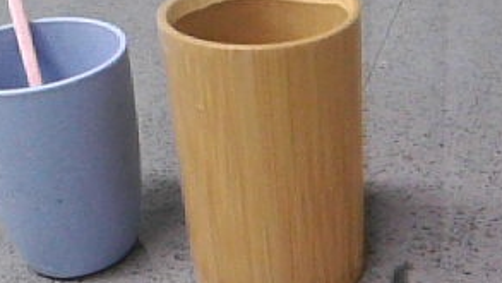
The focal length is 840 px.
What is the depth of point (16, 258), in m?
0.417
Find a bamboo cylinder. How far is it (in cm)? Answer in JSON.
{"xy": [259, 48], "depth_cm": 30.9}
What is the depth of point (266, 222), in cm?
34.5
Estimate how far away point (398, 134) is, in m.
0.511
